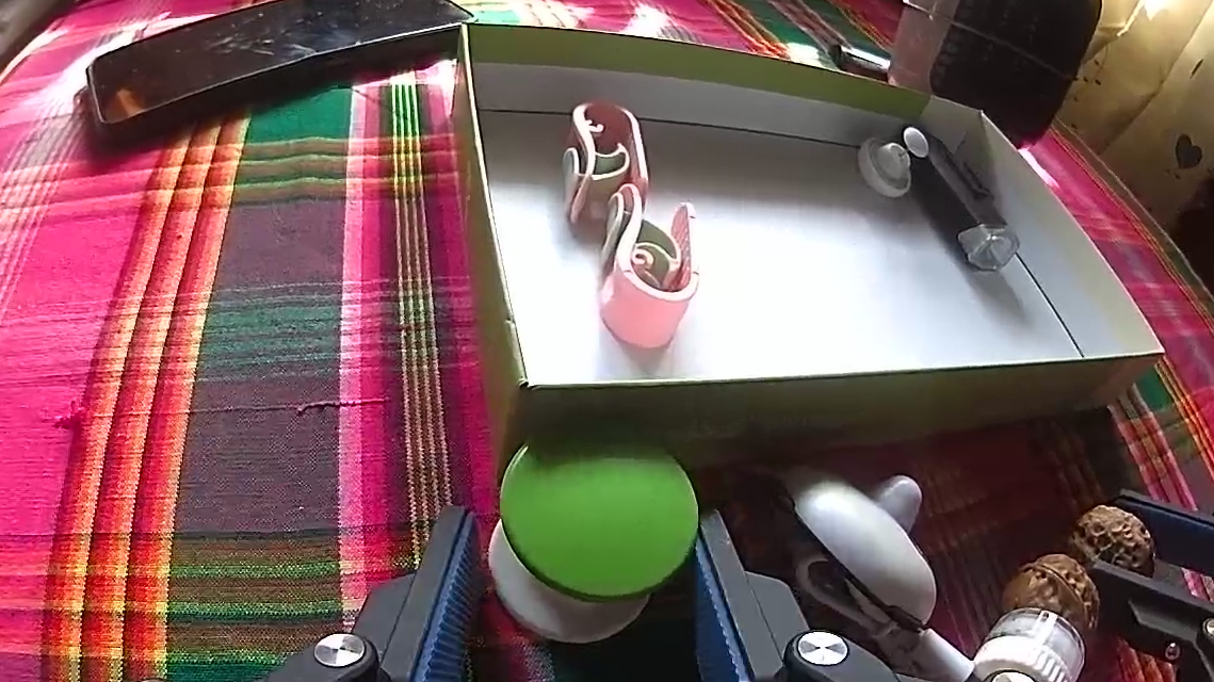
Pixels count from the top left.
With the gripper camera fixed, should the shallow green-sided box at x=834, y=318 be shifted right or left to centre it horizontally?
=> left
Consider the dark phone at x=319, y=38. Is the green cap at x=603, y=524 to its right or its left in the image?
=> right
Would getting the green cap at x=603, y=524 to the shallow green-sided box at x=834, y=318 involve moving it closer to the camera or farther from the camera?
=> farther
Looking at the frame, which way is the green cap at x=603, y=524 from the dark phone, up or down?
=> down
With respect to the camera, is the dark phone moved farther or closer when it's brought to the green cap at x=603, y=524?
=> closer
